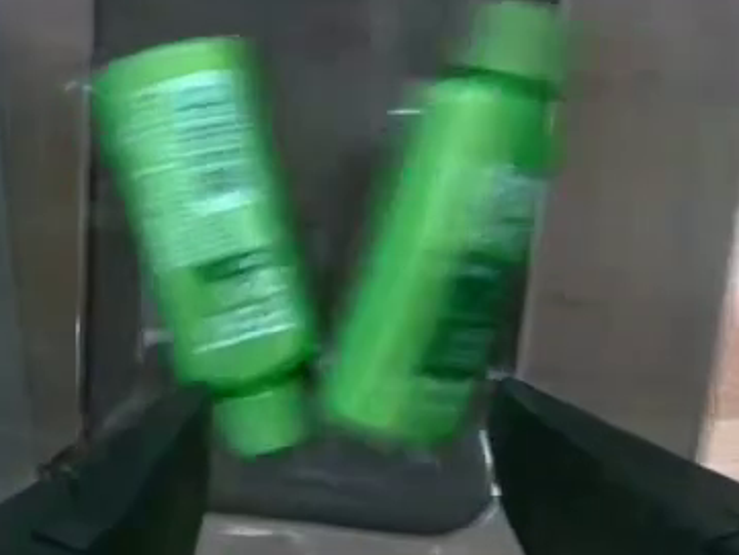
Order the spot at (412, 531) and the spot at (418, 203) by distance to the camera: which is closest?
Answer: That would be the spot at (418, 203).
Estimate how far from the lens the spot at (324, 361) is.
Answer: The camera is 17.3 centimeters from the spot at (324, 361).
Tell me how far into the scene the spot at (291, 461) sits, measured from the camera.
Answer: Looks like 19.1 centimeters.
